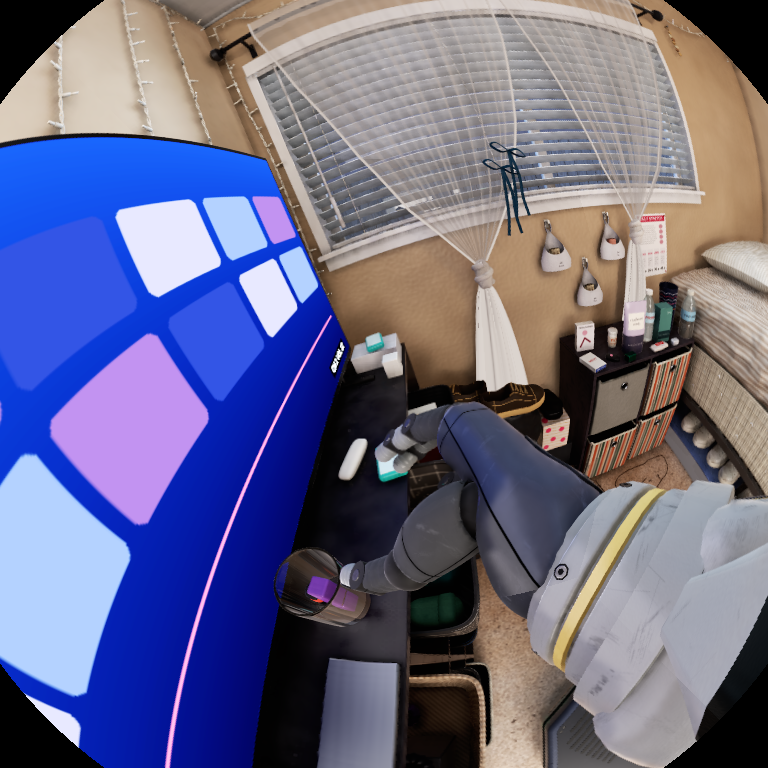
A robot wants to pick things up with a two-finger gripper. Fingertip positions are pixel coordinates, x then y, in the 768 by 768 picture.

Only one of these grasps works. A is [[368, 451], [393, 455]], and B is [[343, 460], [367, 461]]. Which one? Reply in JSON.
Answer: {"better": "B", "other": "misses"}

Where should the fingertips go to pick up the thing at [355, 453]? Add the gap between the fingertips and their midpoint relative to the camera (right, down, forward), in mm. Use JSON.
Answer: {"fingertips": [[337, 463], [371, 463]], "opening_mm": 68, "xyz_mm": [-51, 136, 474]}

